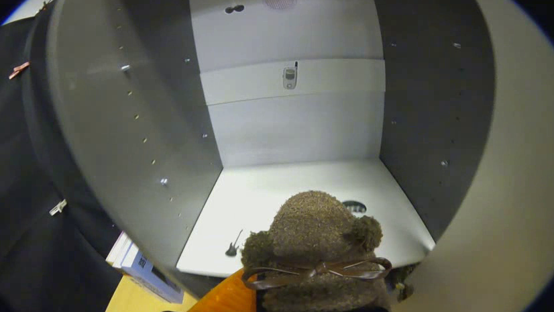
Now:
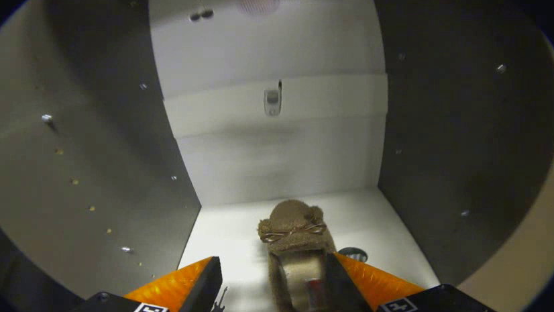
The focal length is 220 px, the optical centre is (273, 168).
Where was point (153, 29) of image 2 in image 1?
[194, 16]
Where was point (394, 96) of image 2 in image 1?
[390, 77]
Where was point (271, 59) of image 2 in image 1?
[290, 44]
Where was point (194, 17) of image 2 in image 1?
[228, 10]
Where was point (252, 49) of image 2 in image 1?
[275, 36]
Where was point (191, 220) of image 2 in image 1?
[215, 175]
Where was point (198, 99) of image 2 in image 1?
[229, 74]
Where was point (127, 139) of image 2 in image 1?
[174, 97]
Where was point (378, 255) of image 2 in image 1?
[375, 208]
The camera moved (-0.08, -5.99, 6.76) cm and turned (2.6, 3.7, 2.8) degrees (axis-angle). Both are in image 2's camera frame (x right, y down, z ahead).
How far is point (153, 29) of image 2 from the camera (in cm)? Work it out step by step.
Match in image 1: (194, 16)
Lens distortion: too large to triangulate
Estimated depth ≈ 23.6 cm
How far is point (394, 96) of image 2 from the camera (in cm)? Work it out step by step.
Match in image 1: (390, 77)
Lens distortion: too large to triangulate
Estimated depth ≈ 27.8 cm
